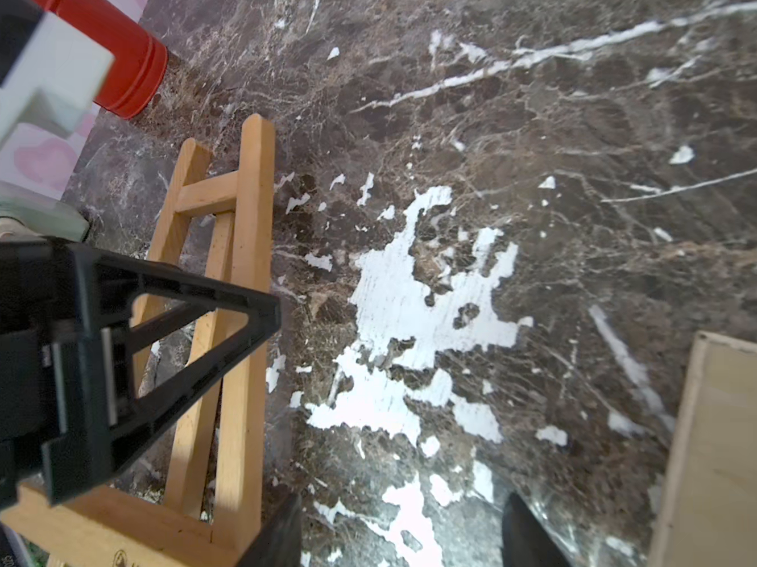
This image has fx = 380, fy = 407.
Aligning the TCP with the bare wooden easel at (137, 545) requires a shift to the left.
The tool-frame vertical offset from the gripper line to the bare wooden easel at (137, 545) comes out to 92 mm down.
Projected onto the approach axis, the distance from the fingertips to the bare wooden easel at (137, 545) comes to 34 mm.
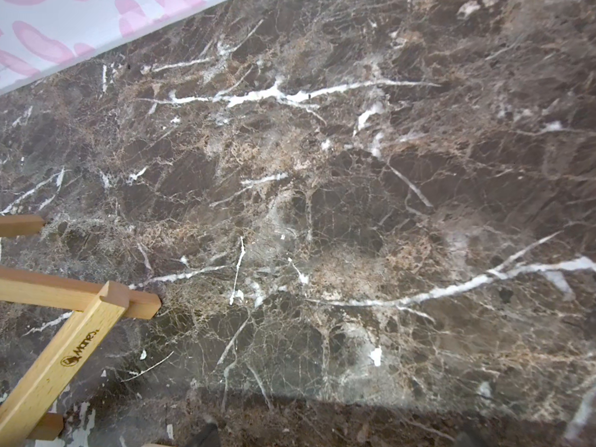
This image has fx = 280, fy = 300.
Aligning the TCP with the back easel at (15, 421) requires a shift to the left.
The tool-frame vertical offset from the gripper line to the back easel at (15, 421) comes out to 121 mm down.
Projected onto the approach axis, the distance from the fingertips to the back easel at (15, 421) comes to 74 mm.
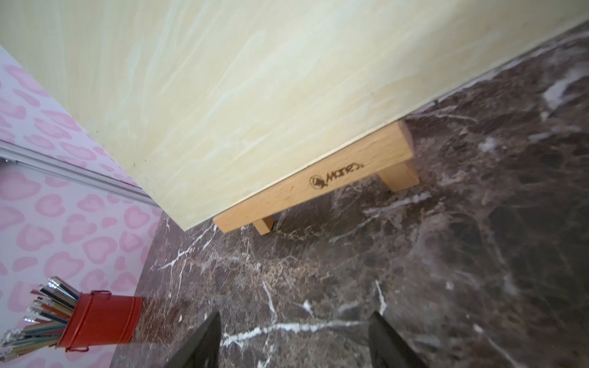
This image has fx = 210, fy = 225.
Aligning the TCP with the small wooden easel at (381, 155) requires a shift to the right.
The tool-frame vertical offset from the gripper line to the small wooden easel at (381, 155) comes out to 51 mm up.
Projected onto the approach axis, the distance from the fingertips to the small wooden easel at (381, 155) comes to 45 mm.
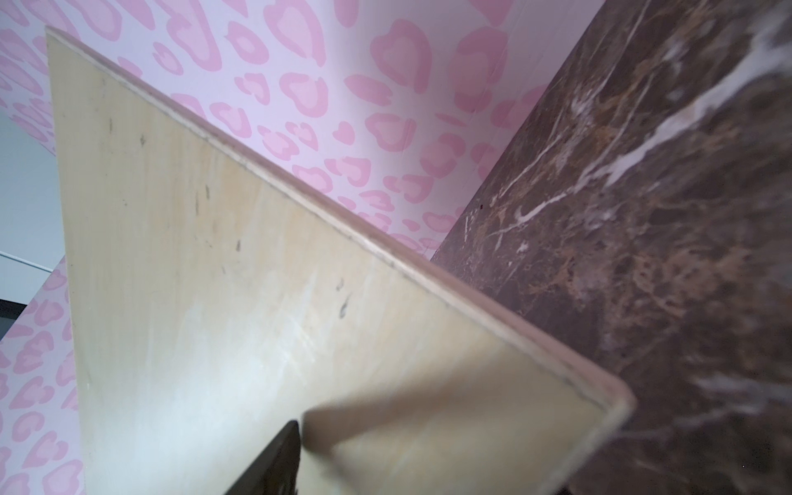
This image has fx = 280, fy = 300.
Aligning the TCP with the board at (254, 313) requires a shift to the left.
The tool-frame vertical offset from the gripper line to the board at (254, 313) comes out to 26 mm up.
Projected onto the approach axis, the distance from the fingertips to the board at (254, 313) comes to 14 mm.
